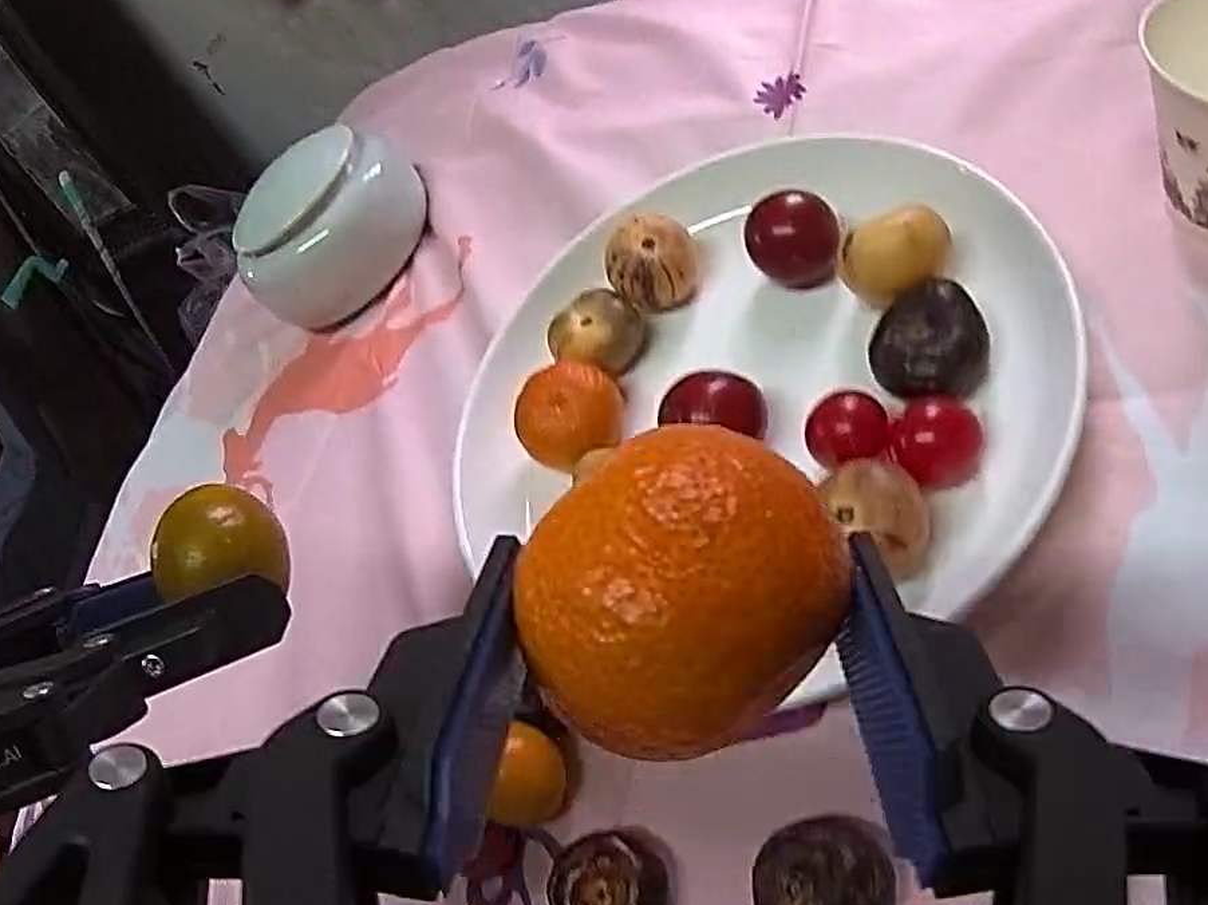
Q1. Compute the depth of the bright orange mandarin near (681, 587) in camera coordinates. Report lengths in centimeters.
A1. Seen from the camera, the bright orange mandarin near (681, 587) lies at a depth of 9.6 centimeters.

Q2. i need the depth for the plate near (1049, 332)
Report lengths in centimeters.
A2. The distance from the camera to the plate near (1049, 332) is 27.5 centimeters.

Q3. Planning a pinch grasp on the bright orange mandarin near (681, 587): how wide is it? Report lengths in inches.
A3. The estimated width of the bright orange mandarin near (681, 587) is 1.8 inches.

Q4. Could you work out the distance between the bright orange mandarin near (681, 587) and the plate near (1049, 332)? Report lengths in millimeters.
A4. Taking depth into account, the bright orange mandarin near (681, 587) and the plate near (1049, 332) are 224 millimeters apart.

